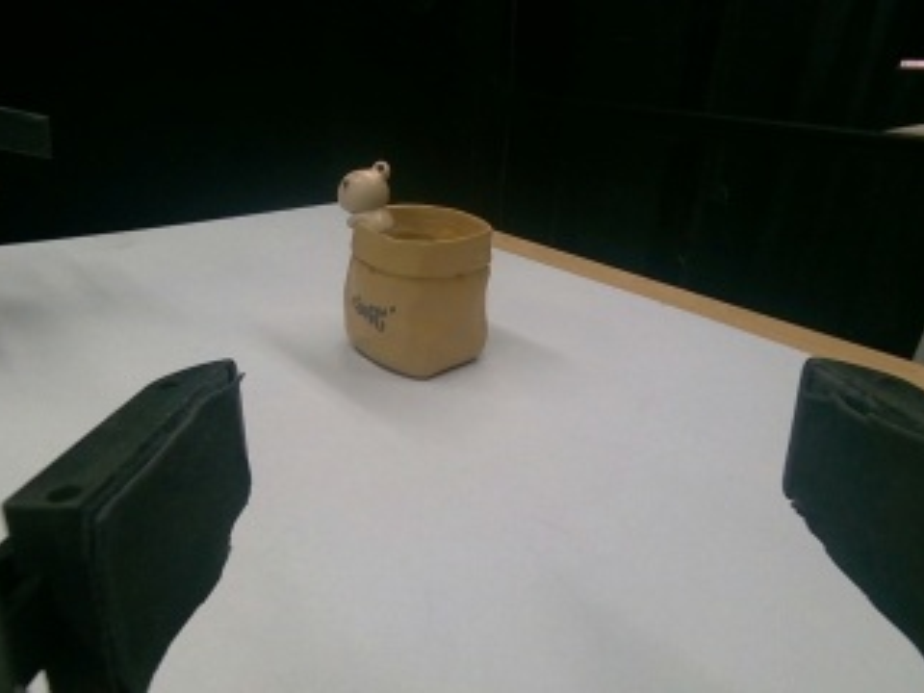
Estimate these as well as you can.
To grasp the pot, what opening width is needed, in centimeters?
7.8 centimeters
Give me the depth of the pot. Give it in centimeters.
31.8 centimeters
